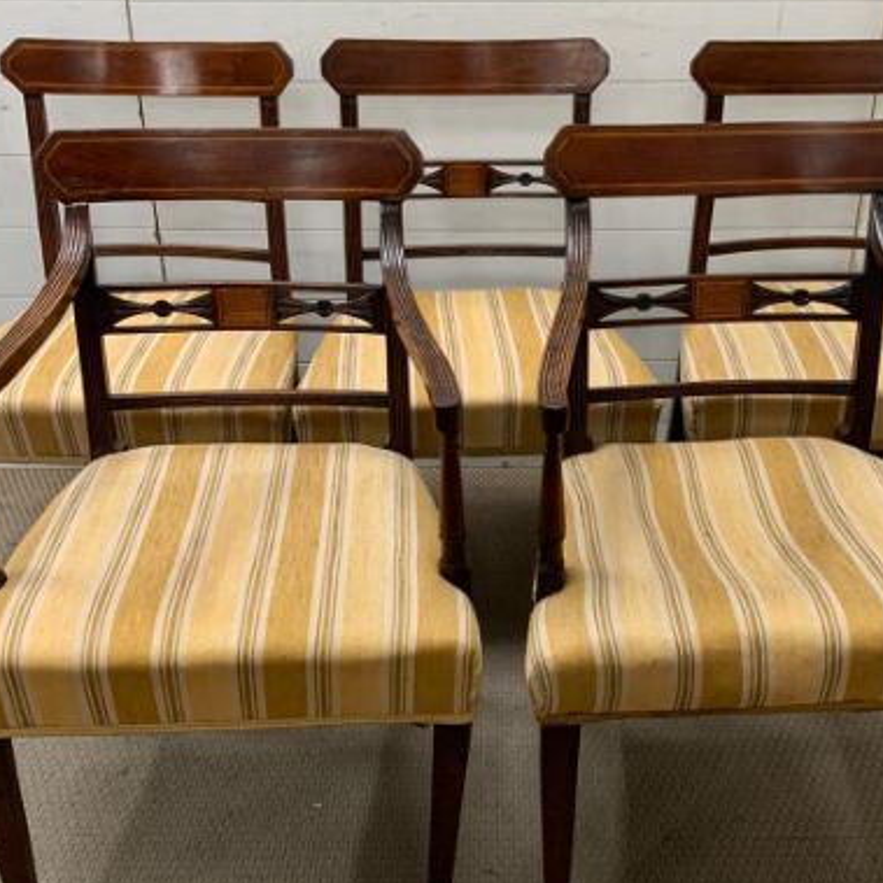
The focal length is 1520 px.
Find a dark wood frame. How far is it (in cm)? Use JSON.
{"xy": [217, 306], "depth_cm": 177.5}
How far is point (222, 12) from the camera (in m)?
2.272
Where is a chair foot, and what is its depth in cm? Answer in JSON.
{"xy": [10, 844], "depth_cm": 156.4}
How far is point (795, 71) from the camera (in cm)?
214.4
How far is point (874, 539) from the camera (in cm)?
161.5
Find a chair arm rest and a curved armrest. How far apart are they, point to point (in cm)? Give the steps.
Chair arm rest: at (15, 341), depth ~ 159.9 cm
Curved armrest: at (436, 390), depth ~ 151.9 cm
Gap across the image ~ 45.0 cm
Depth gap = 159.9 - 151.9 = 8.0 cm
Total distance = sqrt(gap across the image**2 + depth gap**2) = sqrt(45.0**2 + 8.0**2) = 45.7 cm
